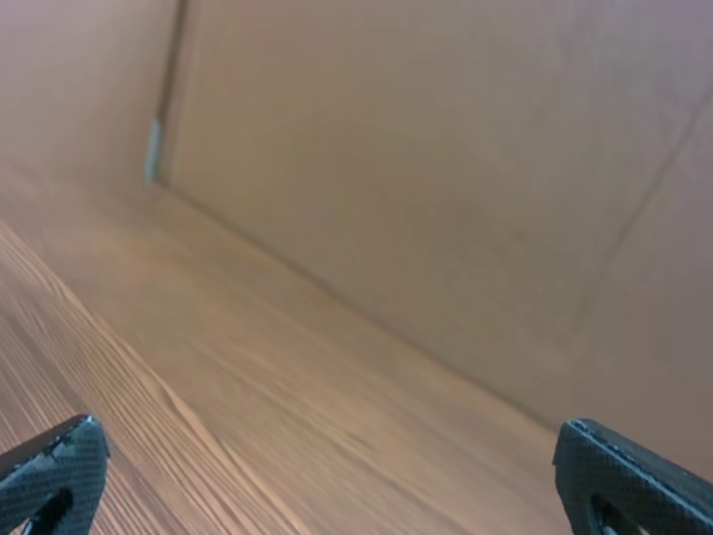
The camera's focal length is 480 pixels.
Between the spot at pixel <64, 110> and the spot at pixel <438, 150>, the greater distance from the camera belongs to the spot at pixel <64, 110>.
The spot at pixel <24, 396> lies at roughly 354 mm from the camera.
Of the two, the spot at pixel <113, 140> and the spot at pixel <513, 281>, the one nearest the camera is the spot at pixel <513, 281>.
